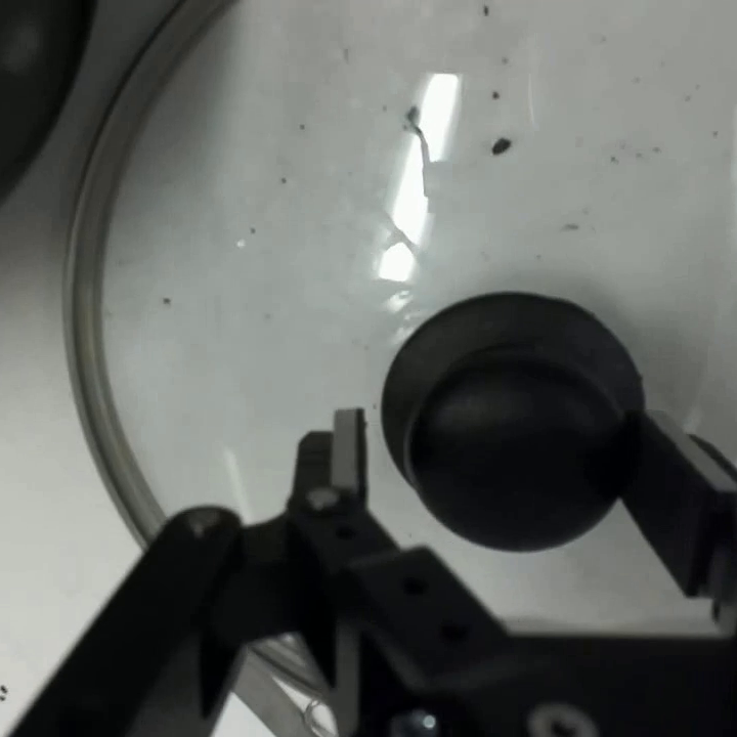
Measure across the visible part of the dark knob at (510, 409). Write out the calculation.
True size ≈ 5.8 cm
Edges: (476, 544), (540, 296)
Apparent size = √((540 − 476)² + (544 − 296)²) = 256 px
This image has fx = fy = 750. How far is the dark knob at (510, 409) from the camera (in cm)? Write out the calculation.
Distance from the camera = focal length × true size / apparent size = 750 × 5.8 / 256 = 17.0 cm
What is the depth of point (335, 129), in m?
0.195
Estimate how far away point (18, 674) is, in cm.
28.1
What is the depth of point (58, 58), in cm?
17.5
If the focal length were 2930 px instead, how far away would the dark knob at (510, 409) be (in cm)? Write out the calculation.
Distance from the camera = focal length × true size / apparent size = 2930 × 5.8 / 256 = 66.4 cm
